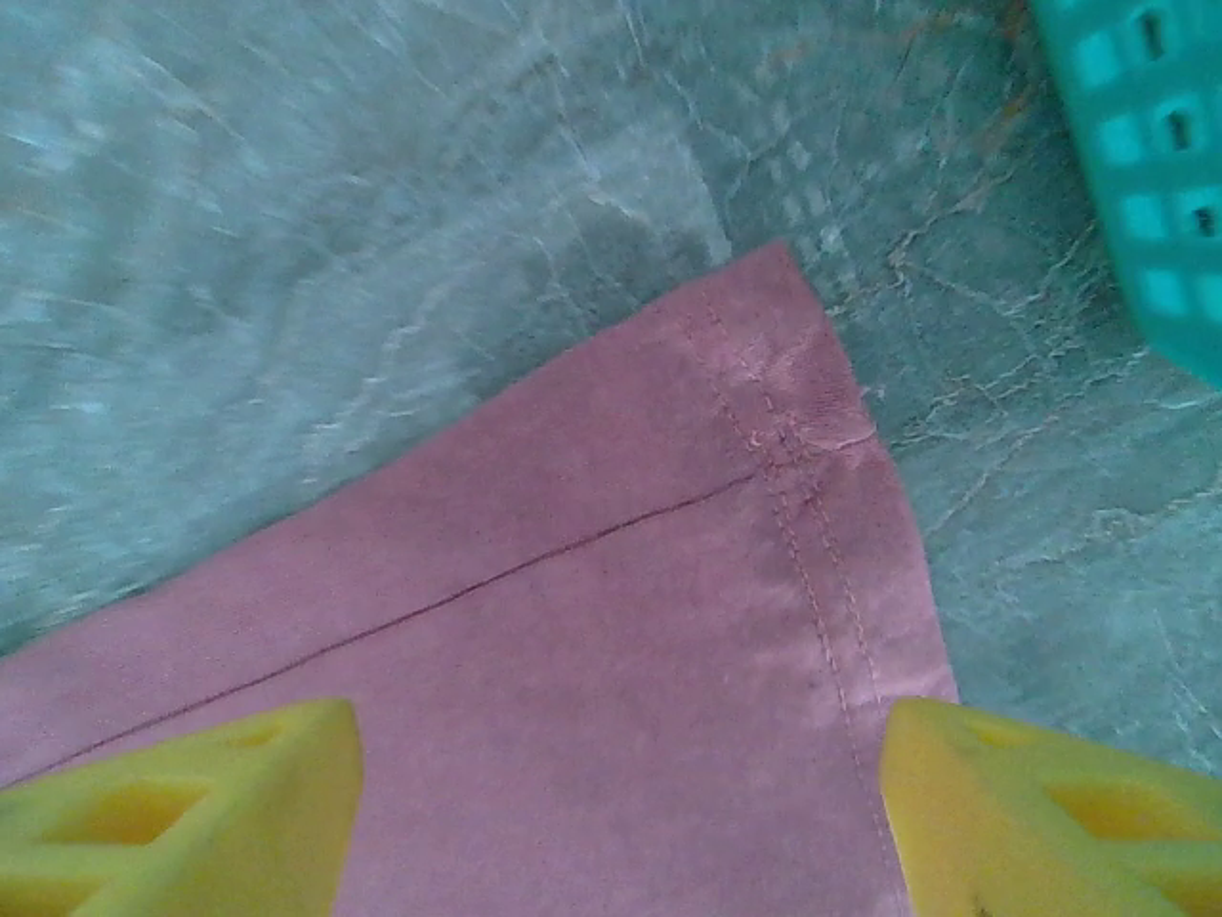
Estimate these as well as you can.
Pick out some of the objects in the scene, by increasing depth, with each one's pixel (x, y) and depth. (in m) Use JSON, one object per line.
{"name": "teal plastic basket", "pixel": [1138, 83], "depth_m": 0.091}
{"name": "pink cloth", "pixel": [636, 633], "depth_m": 0.132}

